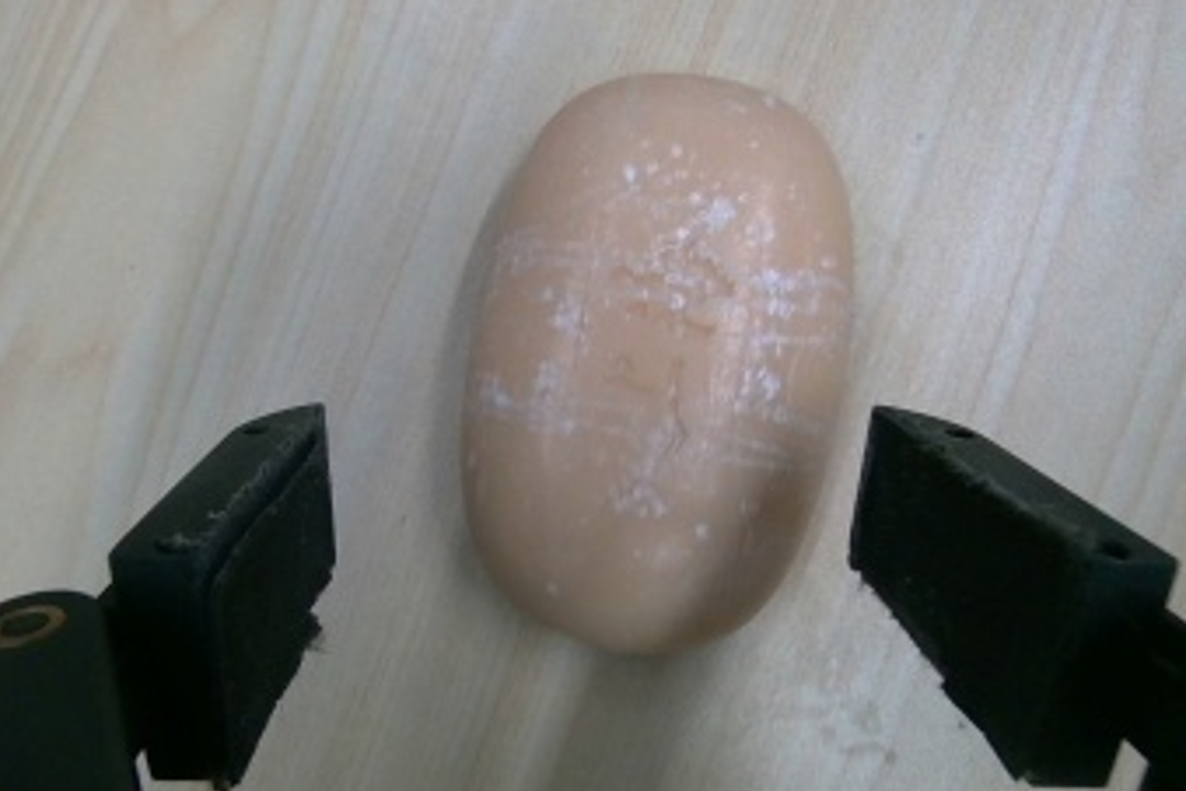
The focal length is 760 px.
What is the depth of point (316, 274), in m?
0.143
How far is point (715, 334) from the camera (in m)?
0.109
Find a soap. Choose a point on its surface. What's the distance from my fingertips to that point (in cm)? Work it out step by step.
Where the fingertips would meet: at (597, 449), depth ≈ 11.2 cm
Soap: at (655, 355), depth ≈ 11.0 cm
Forward = object depth - fingertip depth = 11.0 - 11.2 = -0.2 cm
Right of the fingertips ≈ 0.8 cm
Down from the fingertips ≈ -1.4 cm
Straight-line distance = √(forward² + right² + down²) = √((-0.2)² + 0.8² + (-1.4)²) = 1.6 cm
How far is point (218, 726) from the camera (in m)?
0.068
